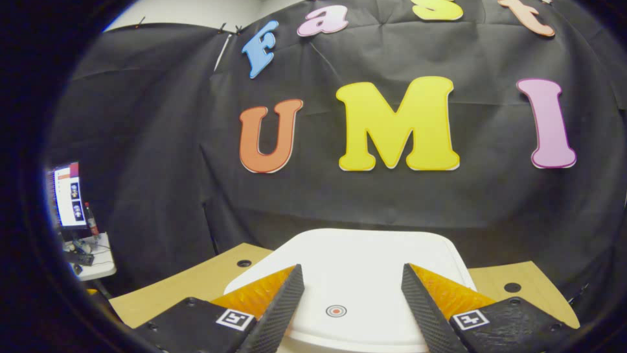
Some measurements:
When you look at this photo, can you tell me which of the two, the spot at <368, 158> or the spot at <324, 274>, is positioned farther away from the camera that took it?
A. the spot at <368, 158>
B. the spot at <324, 274>
A
How do the spot at <201, 170> and the spot at <491, 102> compare, which is closer to the camera?
A. the spot at <201, 170>
B. the spot at <491, 102>
B
Is it the case that the spot at <288, 150> is closer to the camera than the spot at <261, 313>?
A. Yes
B. No
B
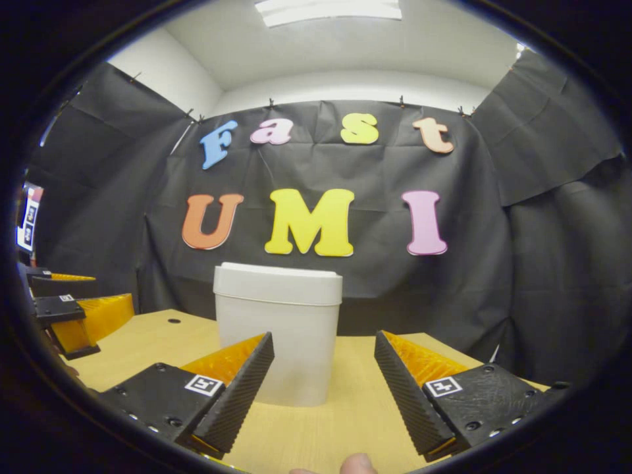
Is it the case that the spot at <280, 197> is closer to the camera than the spot at <243, 375>?
A. No
B. Yes
A
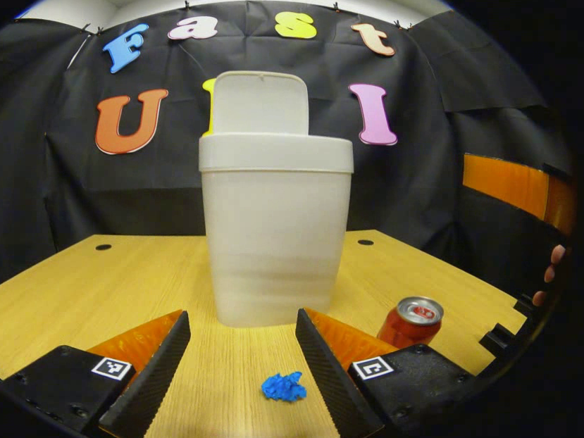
Is it the case that the spot at <54, 187> is closer to the camera than the spot at <220, 348>?
A. No
B. Yes
A
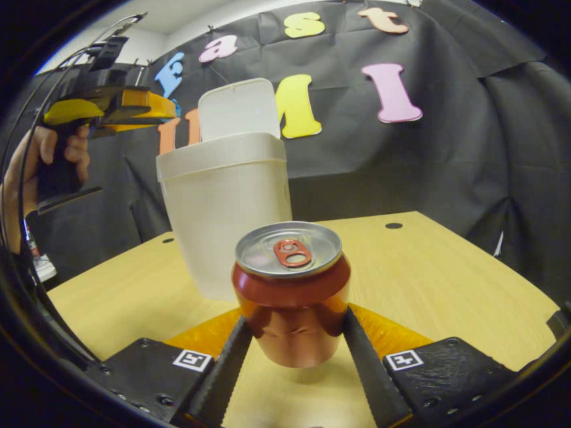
Is it the case that the spot at <426, 102> is closer to the camera than the spot at <142, 203>?
A. No
B. Yes
B
